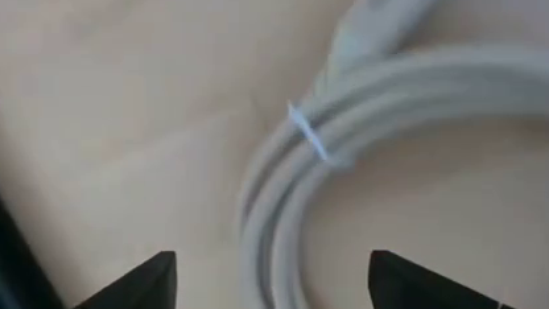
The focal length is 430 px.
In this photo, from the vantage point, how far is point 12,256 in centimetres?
16.5

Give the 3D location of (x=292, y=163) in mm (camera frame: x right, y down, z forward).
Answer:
(5, 3, 125)

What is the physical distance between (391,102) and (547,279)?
0.08 metres

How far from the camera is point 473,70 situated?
10.9 cm

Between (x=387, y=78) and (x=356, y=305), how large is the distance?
87mm

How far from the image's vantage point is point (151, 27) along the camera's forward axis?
13.8 centimetres

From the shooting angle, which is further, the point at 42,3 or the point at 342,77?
the point at 42,3

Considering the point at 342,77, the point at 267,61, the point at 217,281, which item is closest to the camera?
the point at 342,77

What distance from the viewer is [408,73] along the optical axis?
0.11m

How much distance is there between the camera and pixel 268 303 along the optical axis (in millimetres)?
148

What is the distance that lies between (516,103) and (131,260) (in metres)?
0.14

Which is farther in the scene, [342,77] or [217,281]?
[217,281]

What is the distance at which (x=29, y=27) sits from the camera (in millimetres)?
144

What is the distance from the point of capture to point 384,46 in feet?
0.36

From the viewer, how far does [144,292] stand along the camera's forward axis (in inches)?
3.03

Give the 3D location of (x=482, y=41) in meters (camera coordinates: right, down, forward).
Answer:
(0.056, -0.031, 0.125)

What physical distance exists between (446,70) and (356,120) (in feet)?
0.08
